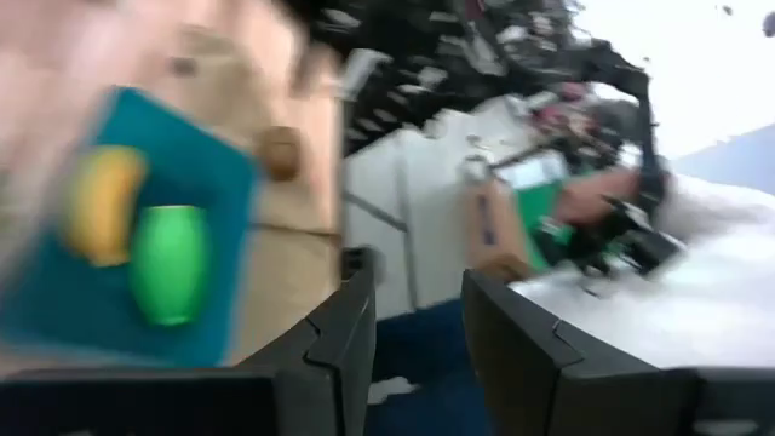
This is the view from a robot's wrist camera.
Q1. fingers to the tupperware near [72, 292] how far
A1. Distance is 287 millimetres.

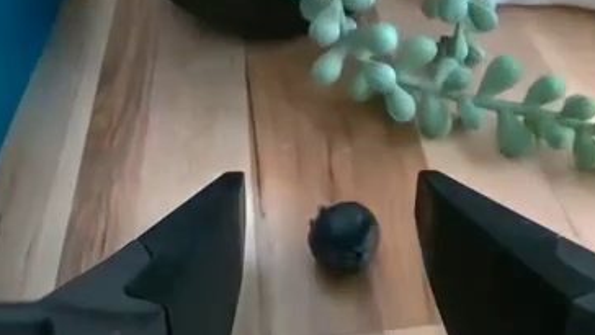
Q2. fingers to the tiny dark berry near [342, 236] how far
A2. Distance is 9 millimetres.

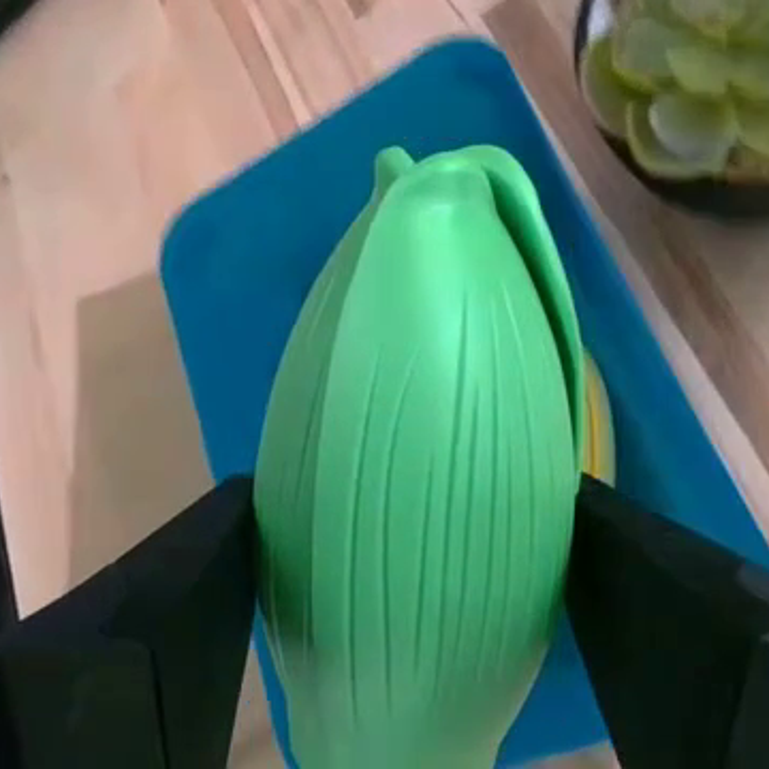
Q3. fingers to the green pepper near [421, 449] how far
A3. Distance is 34 millimetres.

